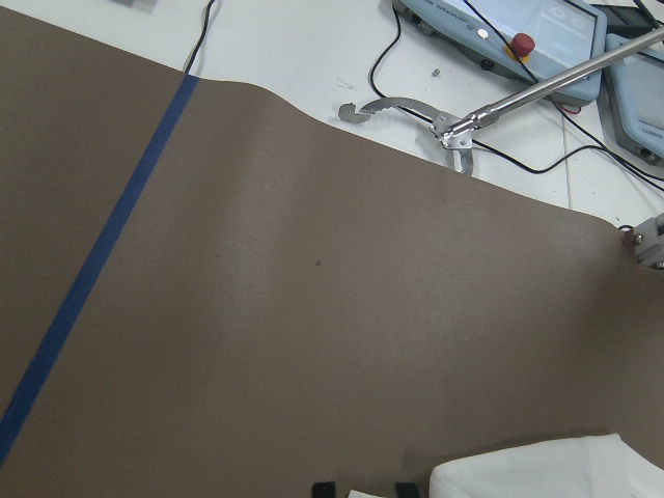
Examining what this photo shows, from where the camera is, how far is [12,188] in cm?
26.8

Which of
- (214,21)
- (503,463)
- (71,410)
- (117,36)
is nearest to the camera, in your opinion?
(71,410)

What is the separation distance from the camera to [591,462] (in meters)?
0.292

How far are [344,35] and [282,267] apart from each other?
1.312ft

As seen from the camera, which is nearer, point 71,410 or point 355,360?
point 71,410

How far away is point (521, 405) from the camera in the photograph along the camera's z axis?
29.8cm

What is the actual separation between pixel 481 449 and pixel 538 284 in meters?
0.131

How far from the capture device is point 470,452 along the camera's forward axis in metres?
0.274

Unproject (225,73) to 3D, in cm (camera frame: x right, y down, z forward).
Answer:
(-11.1, -18.5, 49.9)

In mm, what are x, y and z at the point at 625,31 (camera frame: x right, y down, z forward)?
(463, -349, 759)

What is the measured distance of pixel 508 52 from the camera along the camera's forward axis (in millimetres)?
613

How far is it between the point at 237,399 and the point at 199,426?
0.073 feet

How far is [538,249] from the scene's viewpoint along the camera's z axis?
14.31 inches

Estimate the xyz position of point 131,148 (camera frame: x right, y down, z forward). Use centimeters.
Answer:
(-12.6, -6.4, 30.2)

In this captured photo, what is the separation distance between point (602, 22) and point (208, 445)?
806 mm

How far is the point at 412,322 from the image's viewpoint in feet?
0.993

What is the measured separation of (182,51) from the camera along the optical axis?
49.5 centimetres

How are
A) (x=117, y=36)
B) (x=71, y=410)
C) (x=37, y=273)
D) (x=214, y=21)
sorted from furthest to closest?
(x=214, y=21)
(x=117, y=36)
(x=37, y=273)
(x=71, y=410)

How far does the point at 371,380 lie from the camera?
277 mm

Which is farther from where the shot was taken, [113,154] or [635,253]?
[635,253]

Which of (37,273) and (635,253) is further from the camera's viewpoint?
(635,253)

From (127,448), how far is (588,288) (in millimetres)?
323

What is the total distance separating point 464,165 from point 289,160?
247mm
